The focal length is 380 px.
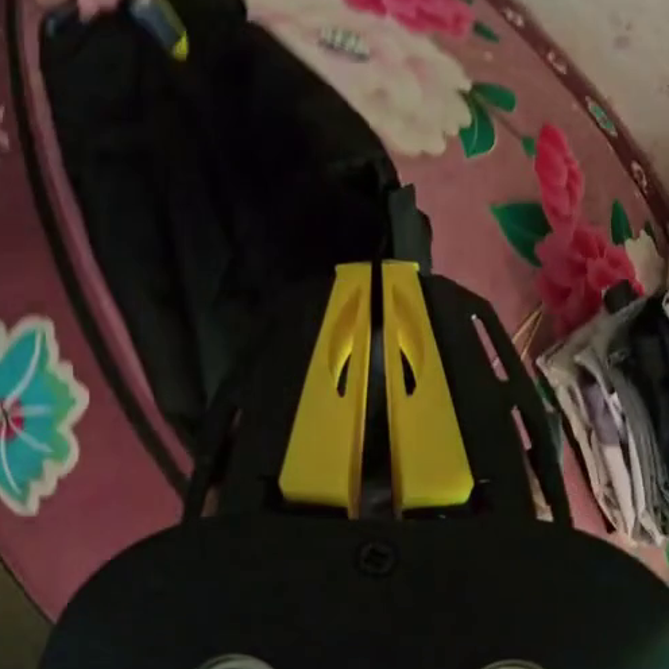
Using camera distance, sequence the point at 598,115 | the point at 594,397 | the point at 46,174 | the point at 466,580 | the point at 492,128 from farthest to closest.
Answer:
the point at 598,115 > the point at 492,128 > the point at 594,397 > the point at 46,174 > the point at 466,580

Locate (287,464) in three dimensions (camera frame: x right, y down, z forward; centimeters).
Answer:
(-0.9, 2.4, 7.0)

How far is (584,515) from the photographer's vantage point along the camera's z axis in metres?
0.620

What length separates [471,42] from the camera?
0.931m

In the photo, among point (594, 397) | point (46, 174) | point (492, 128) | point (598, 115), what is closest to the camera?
point (46, 174)

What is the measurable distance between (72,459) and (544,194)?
107.3 centimetres

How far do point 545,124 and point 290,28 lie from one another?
0.840 meters

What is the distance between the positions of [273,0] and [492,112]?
63.8 cm

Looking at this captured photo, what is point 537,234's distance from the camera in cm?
77.2

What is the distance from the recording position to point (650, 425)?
496 mm

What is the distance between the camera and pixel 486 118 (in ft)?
2.674

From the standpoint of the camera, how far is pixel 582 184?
3.078 feet

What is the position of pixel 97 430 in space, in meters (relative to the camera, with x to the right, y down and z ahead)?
(-0.264, 0.115, 0.380)

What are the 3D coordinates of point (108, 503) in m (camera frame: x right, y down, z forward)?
(-0.251, 0.195, 0.367)

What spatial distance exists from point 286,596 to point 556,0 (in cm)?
223.6

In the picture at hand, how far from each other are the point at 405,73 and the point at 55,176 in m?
0.756

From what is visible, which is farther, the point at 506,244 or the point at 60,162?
the point at 506,244

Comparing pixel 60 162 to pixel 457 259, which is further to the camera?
pixel 457 259

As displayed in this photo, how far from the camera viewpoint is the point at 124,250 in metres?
0.366

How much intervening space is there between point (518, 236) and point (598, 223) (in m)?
0.436

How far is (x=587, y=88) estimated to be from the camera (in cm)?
123.6

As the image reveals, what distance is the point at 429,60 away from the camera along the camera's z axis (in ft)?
2.611

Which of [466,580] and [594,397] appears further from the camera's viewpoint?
[594,397]
